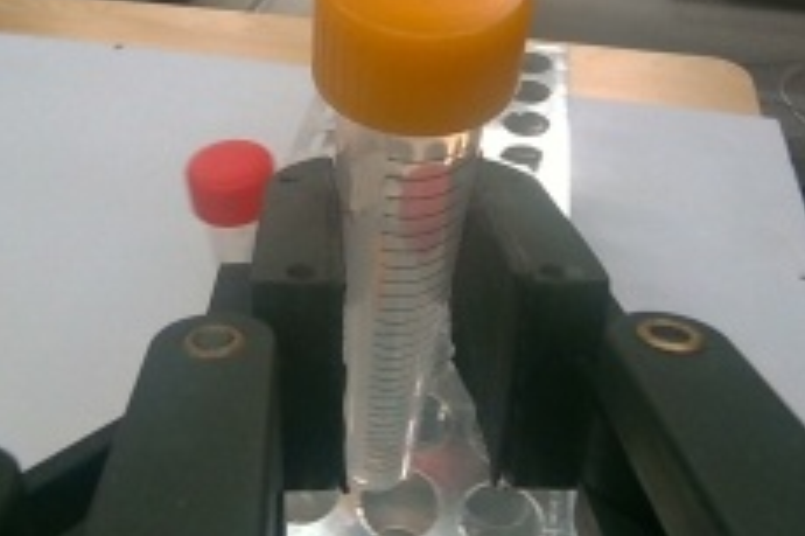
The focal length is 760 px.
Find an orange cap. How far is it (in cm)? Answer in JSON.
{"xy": [421, 12], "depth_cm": 6.0}
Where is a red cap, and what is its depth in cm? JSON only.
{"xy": [232, 166], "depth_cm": 17.6}
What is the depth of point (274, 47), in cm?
53.1
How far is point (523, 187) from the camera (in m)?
0.094
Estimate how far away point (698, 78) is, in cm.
48.7
